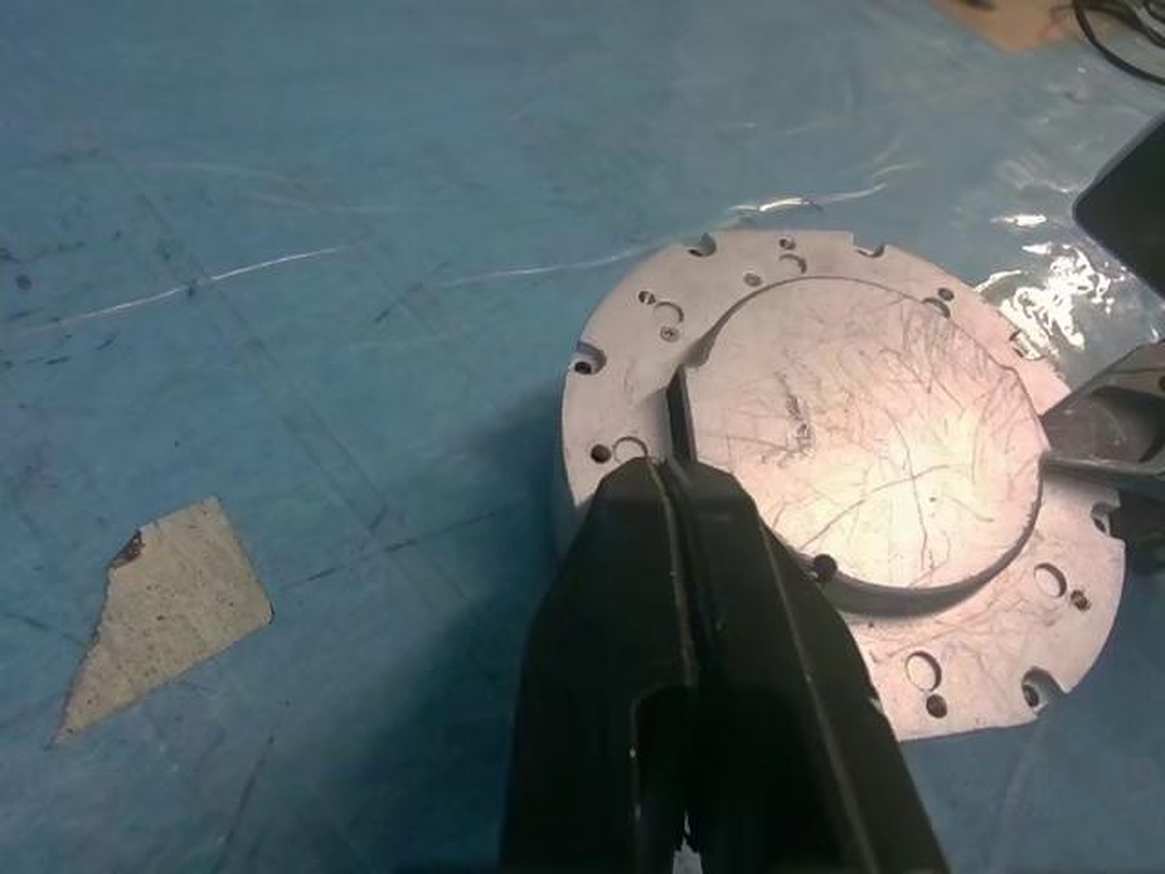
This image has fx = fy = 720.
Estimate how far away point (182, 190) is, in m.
0.155
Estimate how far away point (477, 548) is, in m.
0.128
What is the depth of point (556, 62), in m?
0.249
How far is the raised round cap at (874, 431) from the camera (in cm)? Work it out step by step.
Real size: about 6.0 cm
Endpoints: (740, 304), (1009, 560)
Apparent size = sqrt((1009 - 740)^2 + (560 - 304)^2) = 371 px
Distance from the camera = focal length * real size / apparent size = 720 * 6.0 / 371 = 11.6 cm
